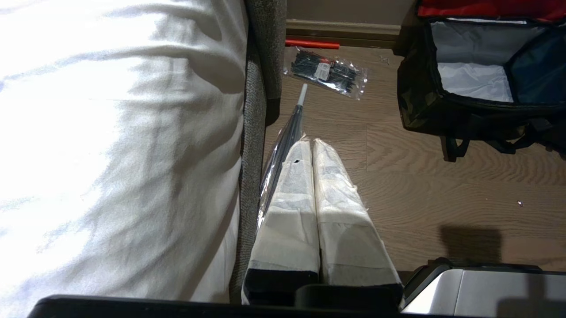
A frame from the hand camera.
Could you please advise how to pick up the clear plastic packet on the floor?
Pinch it gently across its middle and lift slowly so the slippery plastic doesn't slide out.
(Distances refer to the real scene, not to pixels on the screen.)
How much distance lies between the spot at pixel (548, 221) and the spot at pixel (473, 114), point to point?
0.340 metres
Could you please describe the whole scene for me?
A bed with white bedding fills the left side, next to a wood-look floor. On the floor are a clear plastic packet with dark contents, a long item in clear wrapping, a red stick-like item and an open camouflage bag. Two pale, tape-wrapped gripper fingers reach in from the bottom.
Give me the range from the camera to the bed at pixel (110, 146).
0.164 metres
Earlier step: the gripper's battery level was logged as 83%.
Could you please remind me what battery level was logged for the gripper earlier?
It was 83%.
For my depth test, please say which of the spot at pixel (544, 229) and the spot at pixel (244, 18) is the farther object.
The spot at pixel (544, 229)
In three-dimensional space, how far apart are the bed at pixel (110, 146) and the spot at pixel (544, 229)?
0.903 metres
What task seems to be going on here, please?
It looks like items on the floor are being picked up, perhaps to be packed, though the photo alone doesn't confirm it.
